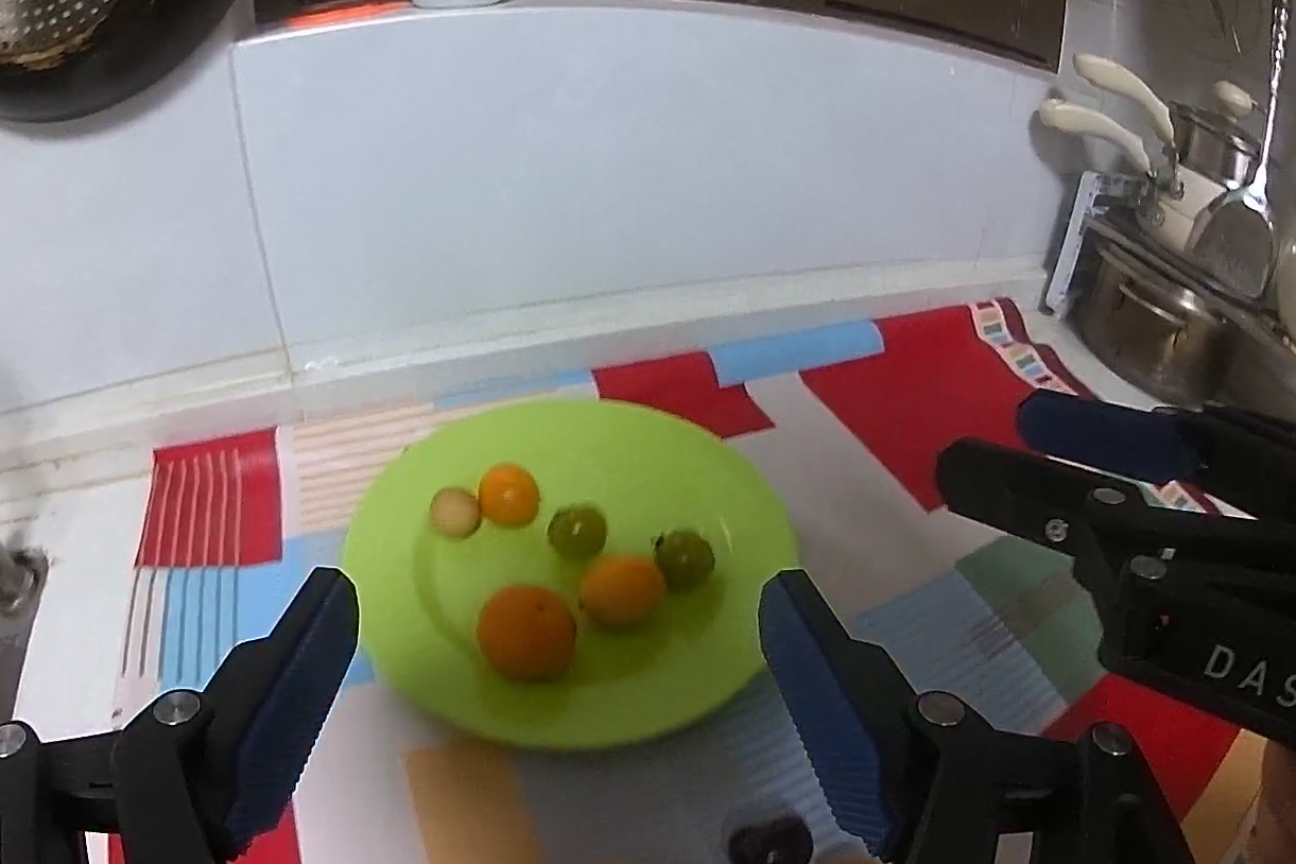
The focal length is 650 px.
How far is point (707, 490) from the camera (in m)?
0.34
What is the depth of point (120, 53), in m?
0.22
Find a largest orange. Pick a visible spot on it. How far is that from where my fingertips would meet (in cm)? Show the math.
Where the fingertips would meet: pixel (557, 577), depth ≈ 13.1 cm
Largest orange: pixel (526, 629), depth ≈ 24.6 cm
Forward = object depth − fingertip depth = 24.6 − 13.1 = 11.5 cm
Right of the fingertips ≈ -1.2 cm
Down from the fingertips ≈ 5.3 cm
Straight-line distance = √(forward² + right² + down²) = √(11.5² + (-1.2)² + 5.3²) = 12.7 cm
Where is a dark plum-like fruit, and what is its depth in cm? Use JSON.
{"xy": [769, 850], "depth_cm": 17.8}
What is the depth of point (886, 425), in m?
0.40
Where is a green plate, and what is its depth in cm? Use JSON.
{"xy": [705, 473], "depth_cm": 34.8}
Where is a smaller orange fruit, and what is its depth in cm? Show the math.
Location: (622, 590)
Opposite edges: (580, 591), (666, 591)
Size in the image = 666 − 580 = 86 px
Physical size ≈ 3.7 cm
Depth = focal length × physical size / size in the image = 650 × 3.7 / 86 = 28.0 cm
